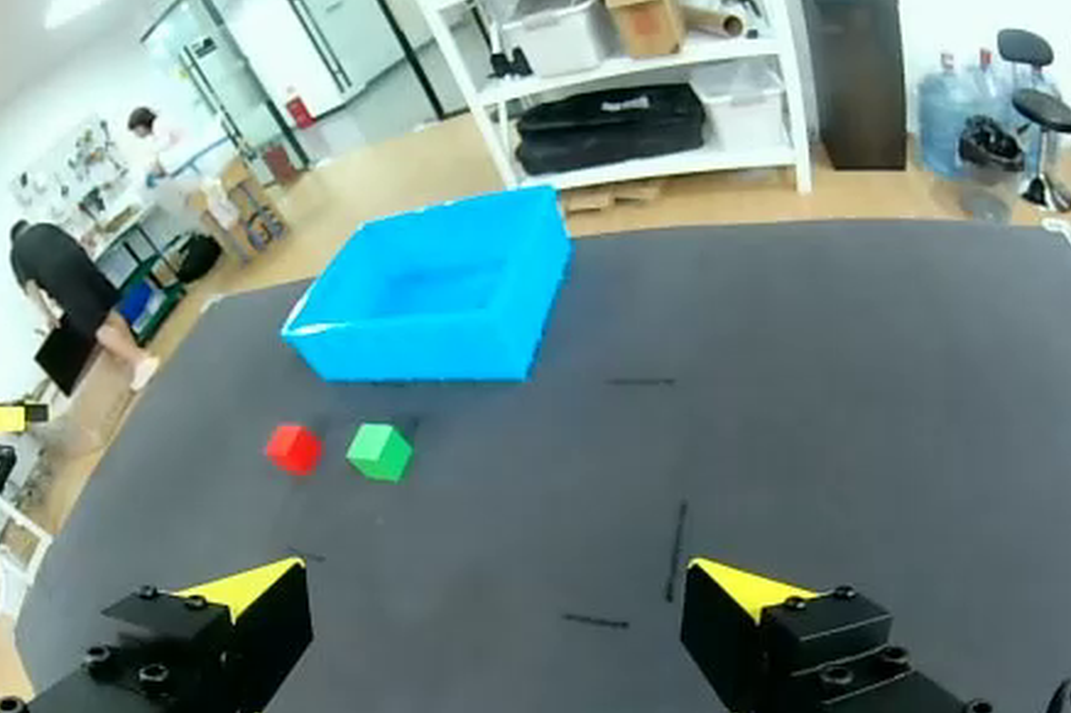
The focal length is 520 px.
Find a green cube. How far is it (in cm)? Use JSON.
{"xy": [378, 454], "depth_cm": 35.5}
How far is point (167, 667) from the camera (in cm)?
6.1
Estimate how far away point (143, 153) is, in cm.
290.6
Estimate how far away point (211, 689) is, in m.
0.064
